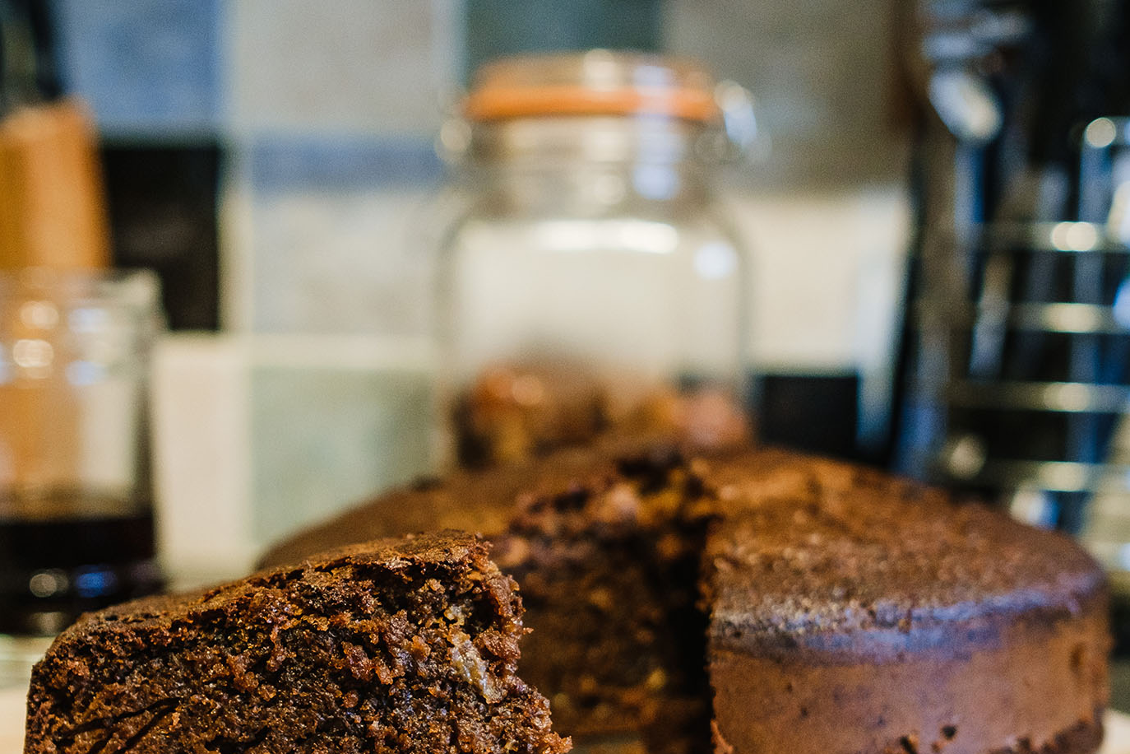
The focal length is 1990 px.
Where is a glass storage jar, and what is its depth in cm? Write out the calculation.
Pixel: (591, 251)
Endpoints: (565, 442), (614, 53)
Apparent span = √((614 - 565)² + (442 - 53)²) = 392 px
Real span ≈ 15.1 cm
Depth = focal length × real span / apparent span = 1990 × 15.1 / 392 = 76.7 cm
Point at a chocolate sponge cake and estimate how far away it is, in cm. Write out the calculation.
Pixel: (780, 623)
Endpoints: (294, 537), (1103, 689)
Apparent span = √((1103 - 294)² + (689 - 537)²) = 823 px
Real span ≈ 23.5 cm
Depth = focal length × real span / apparent span = 1990 × 23.5 / 823 = 56.8 cm
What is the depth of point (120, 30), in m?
0.839
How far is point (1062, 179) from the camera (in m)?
0.740
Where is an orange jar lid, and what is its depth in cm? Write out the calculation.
Pixel: (591, 86)
Endpoints: (470, 90), (713, 86)
Apparent span = √((713 - 470)² + (90 - 86)²) = 243 px
Real span ≈ 8.8 cm
Depth = focal length × real span / apparent span = 1990 × 8.8 / 243 = 72.1 cm
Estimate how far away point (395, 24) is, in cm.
83.6
